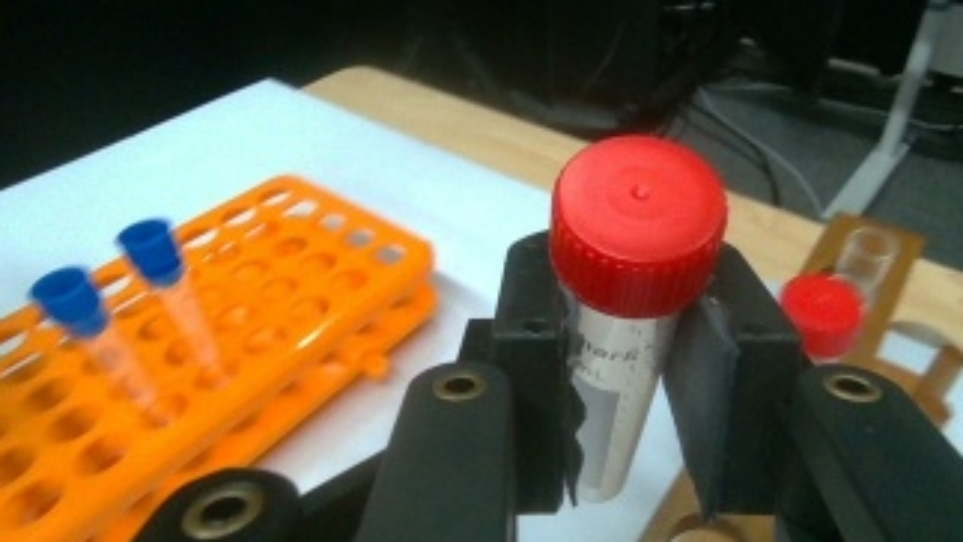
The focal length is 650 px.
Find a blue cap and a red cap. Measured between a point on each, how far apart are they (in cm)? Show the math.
Blue cap: at (64, 293), depth: about 19.6 cm
Red cap: at (639, 198), depth: about 6.5 cm
Difference in the image plane: about 15.9 cm
Depth difference = 19.6 - 6.5 = 13.1 cm
Straight-line distance = sqrt(difference in the image plane^2 + depth difference^2) = sqrt(15.9^2 + 13.1^2) = 20.6 cm
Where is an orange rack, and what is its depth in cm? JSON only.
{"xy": [52, 466], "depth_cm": 22.3}
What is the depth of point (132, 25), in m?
1.016
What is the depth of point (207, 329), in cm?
24.0
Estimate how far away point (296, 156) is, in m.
0.478
